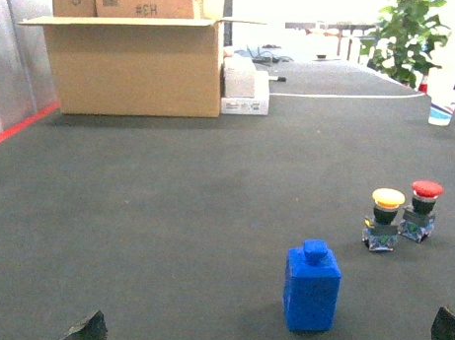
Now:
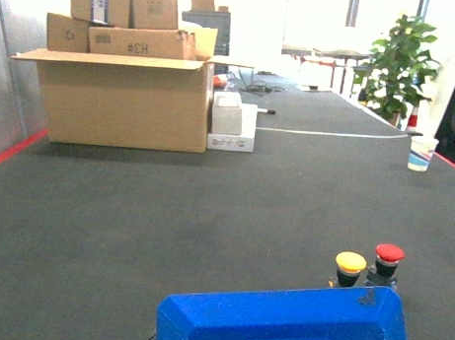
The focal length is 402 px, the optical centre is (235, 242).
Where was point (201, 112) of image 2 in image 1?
[214, 75]
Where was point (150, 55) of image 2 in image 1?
[160, 16]
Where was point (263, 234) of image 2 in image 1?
[288, 185]
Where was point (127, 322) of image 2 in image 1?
[161, 268]
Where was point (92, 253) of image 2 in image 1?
[116, 209]
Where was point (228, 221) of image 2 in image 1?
[251, 175]
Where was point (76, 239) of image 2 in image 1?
[99, 197]
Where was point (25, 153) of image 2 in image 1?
[37, 124]
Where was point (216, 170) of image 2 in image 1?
[233, 131]
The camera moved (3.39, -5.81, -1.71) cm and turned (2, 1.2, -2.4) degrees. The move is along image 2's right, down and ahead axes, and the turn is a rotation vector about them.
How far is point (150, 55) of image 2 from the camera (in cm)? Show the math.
Match in image 1: (160, 16)
Lens distortion: small
Corrected for the turn = (160, 16) rotated by (-2, -1.2, 2.4) degrees = (162, 30)
Parallax in y = 30 - 55 = -25 px
Pixels from centre = 30 - 242 = -212 px
Depth = (focal length × move down - pixels from centre × move ahead) / parallax = (402 × (-5.81) - (-212) × (-1.71)) / (-25) = (-2335.62 - 362.52) / (-25) = -2698.14 / (-25) = 107.9 cm
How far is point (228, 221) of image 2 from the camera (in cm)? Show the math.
Match in image 1: (251, 175)
Lens distortion: small
Corrected for the turn = (251, 175) rotated by (-2, -1.2, 2.4) degrees = (245, 190)
Parallax in y = 190 - 221 = -31 px
Pixels from centre = 190 - 242 = -52 px
Depth = (focal length × move down - pixels from centre × move ahead) / parallax = (402 × (-5.81) - (-52) × (-1.71)) / (-31) = (-2335.62 - 88.92) / (-31) = -2424.54 / (-31) = 78.2 cm
